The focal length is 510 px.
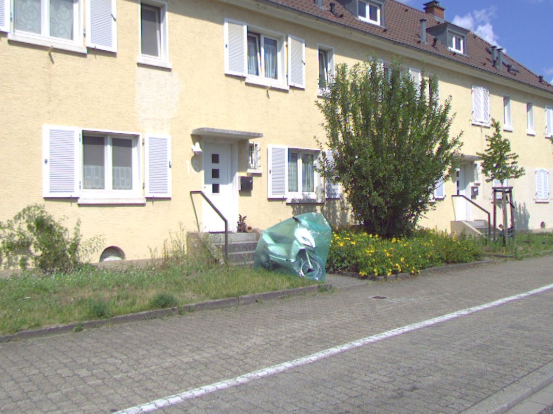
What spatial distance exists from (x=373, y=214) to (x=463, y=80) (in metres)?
10.4

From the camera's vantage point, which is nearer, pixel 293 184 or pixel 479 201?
pixel 293 184

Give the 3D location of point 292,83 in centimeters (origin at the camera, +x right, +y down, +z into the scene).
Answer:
(42, -317, 1374)

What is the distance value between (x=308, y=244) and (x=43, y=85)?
5.75 meters

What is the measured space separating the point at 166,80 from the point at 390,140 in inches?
201

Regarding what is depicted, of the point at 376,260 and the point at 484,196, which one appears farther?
the point at 484,196

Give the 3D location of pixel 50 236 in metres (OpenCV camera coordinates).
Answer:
(-4.22, 0.54, 9.31)

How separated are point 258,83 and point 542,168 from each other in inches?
652

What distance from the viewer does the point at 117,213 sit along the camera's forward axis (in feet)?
33.9

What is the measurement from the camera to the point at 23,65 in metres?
9.11

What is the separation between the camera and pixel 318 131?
14.4 metres

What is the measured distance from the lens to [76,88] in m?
9.79

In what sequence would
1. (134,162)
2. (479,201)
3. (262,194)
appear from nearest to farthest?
(134,162)
(262,194)
(479,201)

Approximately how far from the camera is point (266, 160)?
13.1m

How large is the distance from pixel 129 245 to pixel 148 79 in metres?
3.46

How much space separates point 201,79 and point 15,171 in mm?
4650

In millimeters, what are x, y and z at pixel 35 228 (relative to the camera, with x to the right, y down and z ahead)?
(-4481, 396, 9256)

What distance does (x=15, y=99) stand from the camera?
901cm

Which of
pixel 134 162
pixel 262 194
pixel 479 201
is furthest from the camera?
pixel 479 201

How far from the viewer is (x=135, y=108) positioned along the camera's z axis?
34.9 ft

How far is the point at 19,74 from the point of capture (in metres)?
9.07

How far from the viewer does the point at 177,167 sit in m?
11.3

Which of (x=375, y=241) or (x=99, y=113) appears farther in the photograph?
(x=375, y=241)
